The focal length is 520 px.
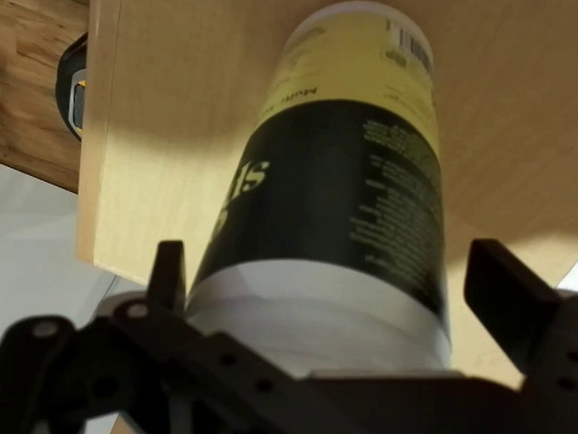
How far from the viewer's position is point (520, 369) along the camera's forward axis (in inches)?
5.65

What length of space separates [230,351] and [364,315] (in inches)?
1.91

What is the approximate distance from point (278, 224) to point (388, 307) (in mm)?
39

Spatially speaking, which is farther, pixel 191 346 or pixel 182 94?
pixel 182 94

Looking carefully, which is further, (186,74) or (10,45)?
(10,45)

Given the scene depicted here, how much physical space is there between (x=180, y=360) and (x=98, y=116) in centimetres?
31.4

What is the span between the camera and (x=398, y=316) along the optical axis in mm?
136

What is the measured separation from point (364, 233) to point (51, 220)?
154.7 centimetres

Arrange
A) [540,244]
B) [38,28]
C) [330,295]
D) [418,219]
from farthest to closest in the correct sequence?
1. [38,28]
2. [540,244]
3. [418,219]
4. [330,295]

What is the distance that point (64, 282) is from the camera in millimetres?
1372

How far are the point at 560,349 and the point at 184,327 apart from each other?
0.071m

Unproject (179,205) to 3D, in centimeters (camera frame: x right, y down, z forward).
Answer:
(-8.7, -0.9, 40.5)

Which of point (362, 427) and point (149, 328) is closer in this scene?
point (362, 427)

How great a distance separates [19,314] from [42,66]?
648mm

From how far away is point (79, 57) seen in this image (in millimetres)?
989

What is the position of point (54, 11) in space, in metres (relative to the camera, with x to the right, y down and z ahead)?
(-0.567, -0.498, 1.203)

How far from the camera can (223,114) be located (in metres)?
0.340

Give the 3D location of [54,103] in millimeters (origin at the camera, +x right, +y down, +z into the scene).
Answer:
(-654, -317, 1386)

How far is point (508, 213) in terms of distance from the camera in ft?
1.148

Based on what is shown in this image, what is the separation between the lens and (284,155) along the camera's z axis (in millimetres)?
179

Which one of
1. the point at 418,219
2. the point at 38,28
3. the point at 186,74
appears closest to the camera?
the point at 418,219

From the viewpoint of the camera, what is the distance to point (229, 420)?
0.082m

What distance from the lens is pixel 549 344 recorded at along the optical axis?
102 millimetres
